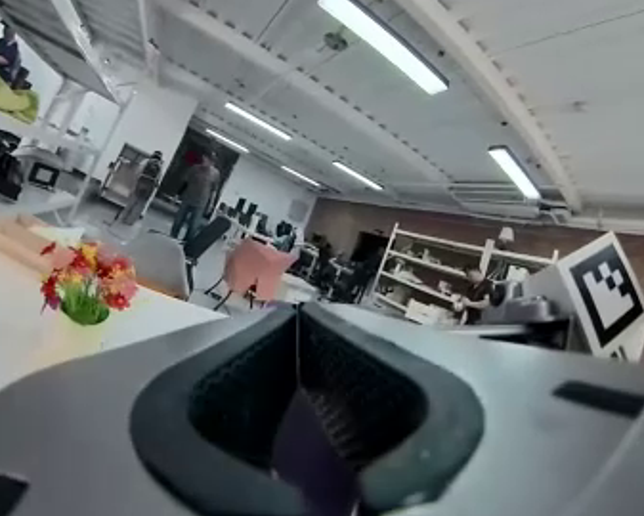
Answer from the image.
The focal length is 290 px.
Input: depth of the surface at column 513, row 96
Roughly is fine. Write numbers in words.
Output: seven feet
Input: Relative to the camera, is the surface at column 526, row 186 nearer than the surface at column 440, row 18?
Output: no
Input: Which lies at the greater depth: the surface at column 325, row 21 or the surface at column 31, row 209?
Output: the surface at column 325, row 21
